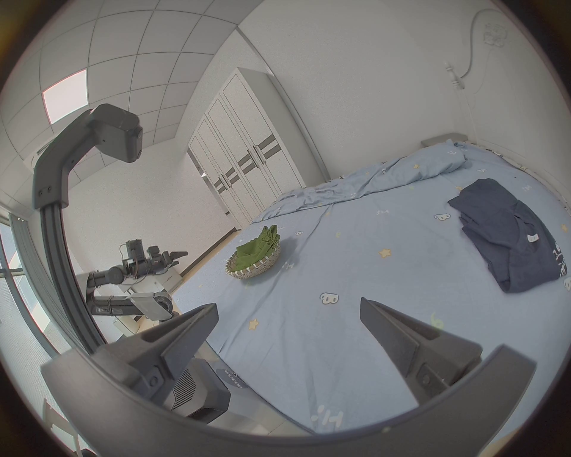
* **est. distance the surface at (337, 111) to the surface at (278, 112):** 0.64 metres.
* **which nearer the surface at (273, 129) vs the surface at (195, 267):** The surface at (273, 129).
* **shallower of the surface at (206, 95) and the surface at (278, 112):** The surface at (278, 112).
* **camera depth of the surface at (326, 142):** 1.63 metres.
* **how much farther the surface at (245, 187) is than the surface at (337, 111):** 0.67 metres.
